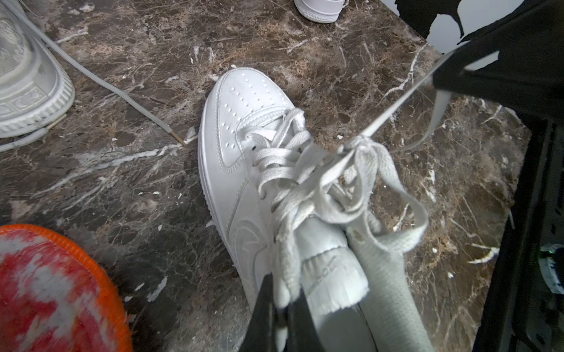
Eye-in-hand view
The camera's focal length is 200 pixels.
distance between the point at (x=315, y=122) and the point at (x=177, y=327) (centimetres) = 23.0
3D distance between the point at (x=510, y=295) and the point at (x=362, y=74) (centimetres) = 31.1
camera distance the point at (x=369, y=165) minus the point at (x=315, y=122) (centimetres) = -16.2
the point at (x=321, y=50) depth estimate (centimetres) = 30.1
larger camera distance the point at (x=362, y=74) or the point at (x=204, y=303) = point at (x=362, y=74)
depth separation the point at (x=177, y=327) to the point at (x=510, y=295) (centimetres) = 7.3
